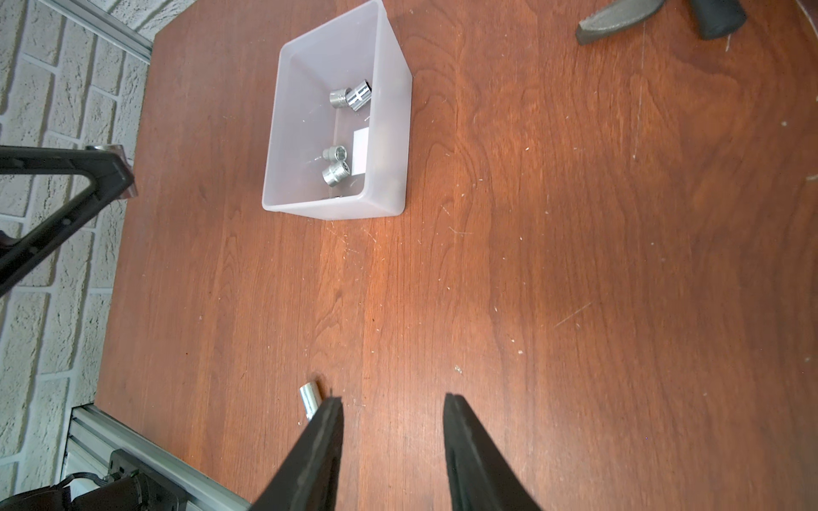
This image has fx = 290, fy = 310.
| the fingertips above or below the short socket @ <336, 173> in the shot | below |
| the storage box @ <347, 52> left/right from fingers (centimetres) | left: 4.6 |
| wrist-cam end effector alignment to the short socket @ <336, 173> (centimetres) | left: 6.2, up: 2.5 |
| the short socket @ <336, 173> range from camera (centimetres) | 28.8 |
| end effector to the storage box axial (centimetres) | 24.6 |
